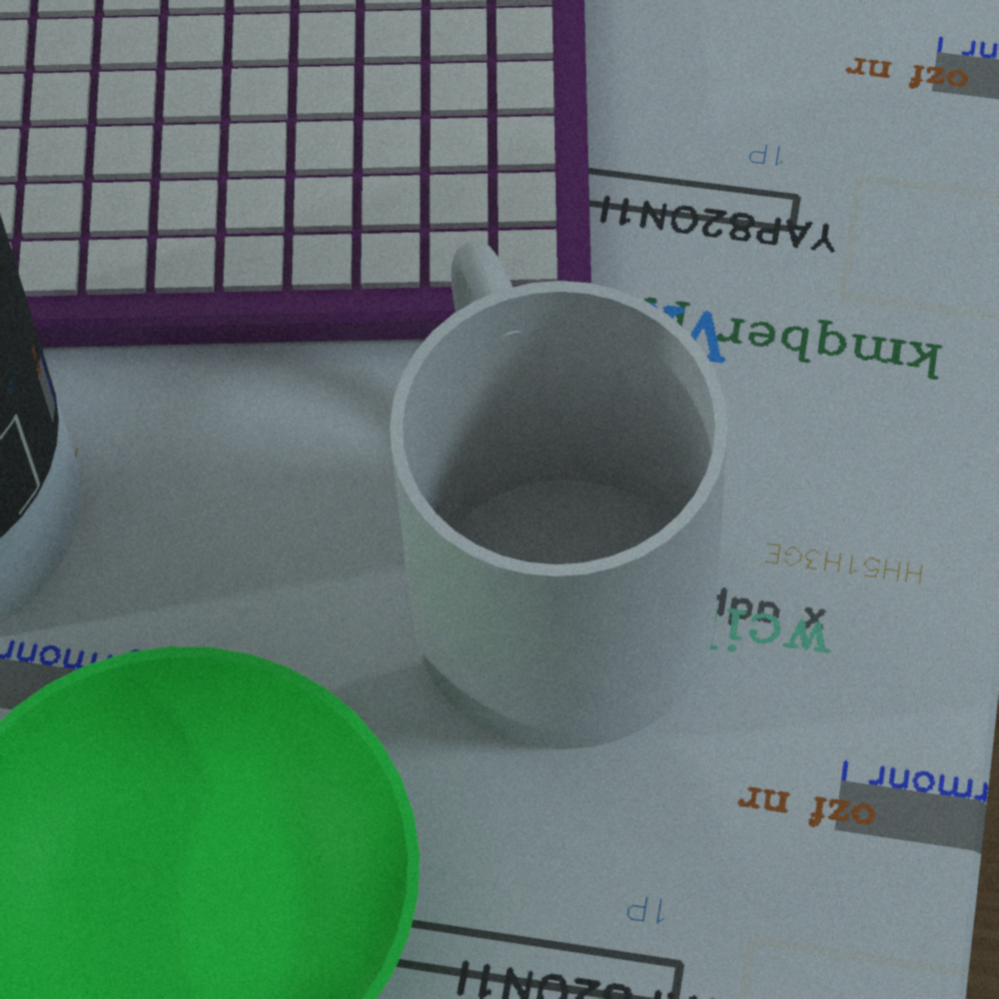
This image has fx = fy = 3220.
please estimate depth for the surface at column 282, row 820
approx. 0.825 meters

What distance separates the surface at column 253, row 648 from the camera?
approx. 0.854 meters

If you stretched a string from the surface at column 253, row 648 straight to the mug at column 559, row 479, how long would it be?
approx. 0.095 meters

Of the two, the surface at column 550, row 585 and the mug at column 559, row 479, which one is farther back?
the mug at column 559, row 479

